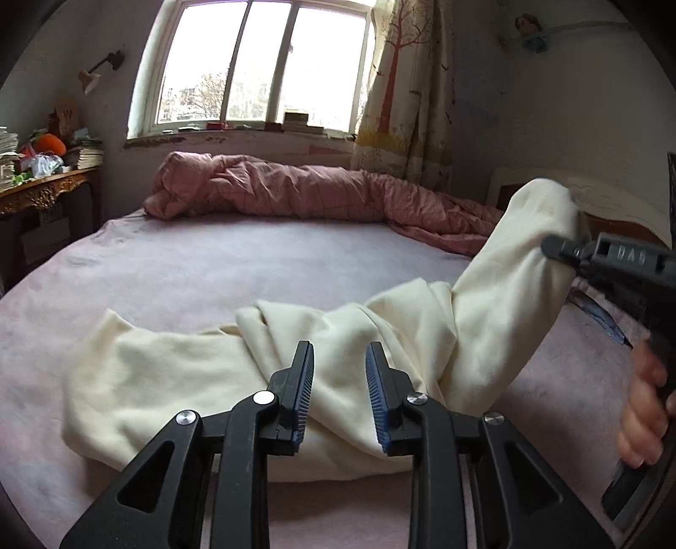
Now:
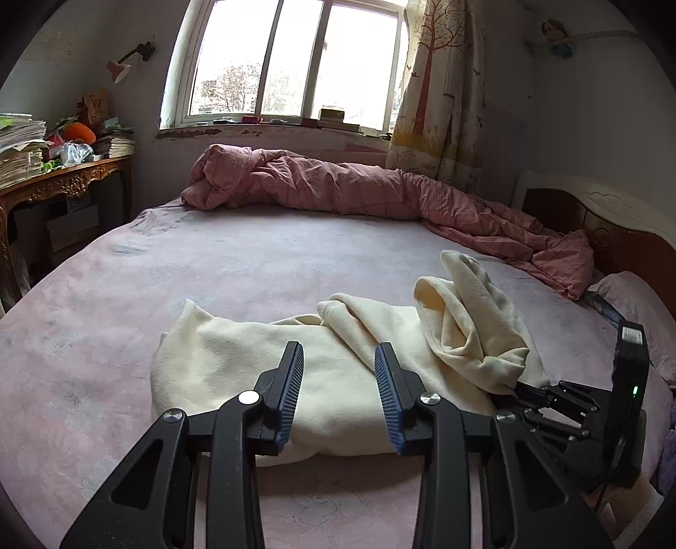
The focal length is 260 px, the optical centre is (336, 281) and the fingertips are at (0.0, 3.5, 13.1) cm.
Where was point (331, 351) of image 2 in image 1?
[237, 363]
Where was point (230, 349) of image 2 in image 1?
[138, 359]
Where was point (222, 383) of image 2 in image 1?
[125, 393]
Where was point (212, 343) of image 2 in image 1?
[123, 353]
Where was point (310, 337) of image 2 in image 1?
[222, 347]
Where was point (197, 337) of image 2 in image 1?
[113, 347]
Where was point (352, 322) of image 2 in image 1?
[260, 330]
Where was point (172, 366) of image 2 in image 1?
[80, 374]
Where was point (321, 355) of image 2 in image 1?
[225, 368]
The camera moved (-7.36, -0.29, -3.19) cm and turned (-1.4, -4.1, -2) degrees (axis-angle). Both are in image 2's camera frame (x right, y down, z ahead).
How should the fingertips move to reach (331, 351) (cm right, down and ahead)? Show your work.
Match in image 1: (237, 363)
Lens distortion: too large to triangulate
Estimated depth ≈ 25.9 cm
Right of the camera ≈ -0.5 cm
Down from the camera ≈ 7.2 cm
Offset = (right, down, depth) - fingertips = (-0.5, 7.2, 25.9) - (0.0, 3.5, 13.1) = (-0.5, 3.7, 12.8) cm
Would closing now pinch that exact spot? no
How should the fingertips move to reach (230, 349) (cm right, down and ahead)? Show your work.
Match in image 1: (138, 359)
Lens distortion: too large to triangulate
Estimated depth ≈ 23.2 cm
Right of the camera ≈ -10.2 cm
Down from the camera ≈ 6.5 cm
Offset = (right, down, depth) - fingertips = (-10.2, 6.5, 23.2) - (0.0, 3.5, 13.1) = (-10.2, 3.0, 10.1) cm
Would closing now pinch that exact spot? no
